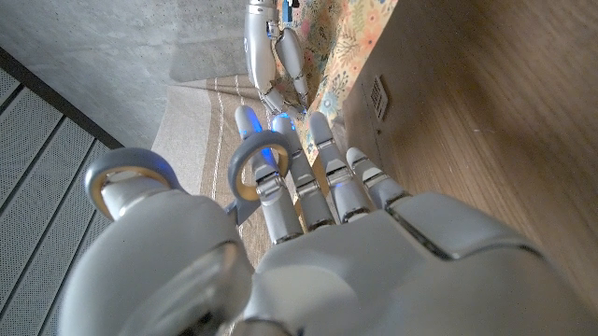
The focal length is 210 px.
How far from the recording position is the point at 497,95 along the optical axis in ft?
0.609

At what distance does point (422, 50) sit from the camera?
0.295m

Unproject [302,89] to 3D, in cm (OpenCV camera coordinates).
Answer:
(1.4, -13.9, 37.5)

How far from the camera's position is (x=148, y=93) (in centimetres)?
116.9

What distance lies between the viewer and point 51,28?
883 millimetres

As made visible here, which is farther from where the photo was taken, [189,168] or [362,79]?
[189,168]

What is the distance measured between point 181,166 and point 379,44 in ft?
2.551

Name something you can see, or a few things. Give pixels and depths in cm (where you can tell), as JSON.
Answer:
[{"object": "calculator", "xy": [378, 93], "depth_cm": 46.0}, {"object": "scissors", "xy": [254, 168]}]

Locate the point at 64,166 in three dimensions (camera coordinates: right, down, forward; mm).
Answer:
(-1284, -33, 1164)

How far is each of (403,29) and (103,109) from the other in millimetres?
1622

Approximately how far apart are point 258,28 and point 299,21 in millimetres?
129

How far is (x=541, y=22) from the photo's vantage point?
0.150 metres

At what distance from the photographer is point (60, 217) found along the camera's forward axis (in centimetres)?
112.4

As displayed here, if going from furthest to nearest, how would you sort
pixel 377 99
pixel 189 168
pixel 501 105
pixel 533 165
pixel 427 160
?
pixel 189 168 > pixel 377 99 > pixel 427 160 > pixel 501 105 > pixel 533 165

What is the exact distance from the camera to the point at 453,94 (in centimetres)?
24.0

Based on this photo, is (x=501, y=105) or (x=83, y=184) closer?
(x=501, y=105)

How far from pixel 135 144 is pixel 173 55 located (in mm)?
860

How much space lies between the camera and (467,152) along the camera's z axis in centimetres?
22.3
